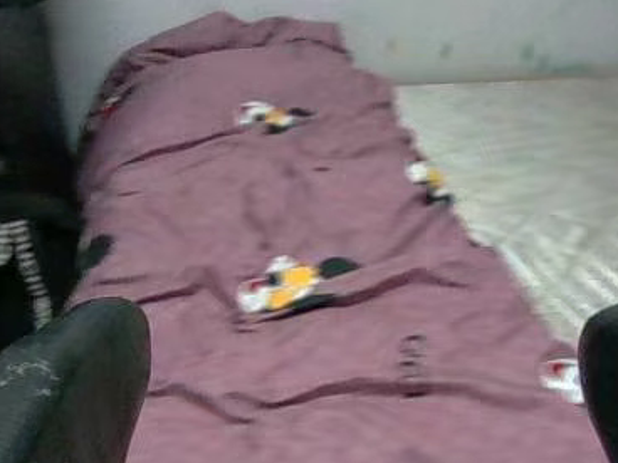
distance camera the point at x=240, y=309 Approx. 732 mm
Would you say the point at x=247, y=259 or the point at x=368, y=354 is farther from the camera? The point at x=247, y=259
Estimate the camera's range to the point at x=560, y=341. Approx. 657 mm
Not the pixel distance, the real one: how far is the point at x=240, y=309 from the point at x=247, y=259? Approx. 94 mm
Taking depth into account, what's the distance between the point at x=560, y=341 and the point at x=368, y=354? Approx. 190 mm
What depth does the camera see the point at x=242, y=64 at? Approx. 1276 mm
I'd like the distance from the camera to the point at x=288, y=37. Approx. 1354 mm
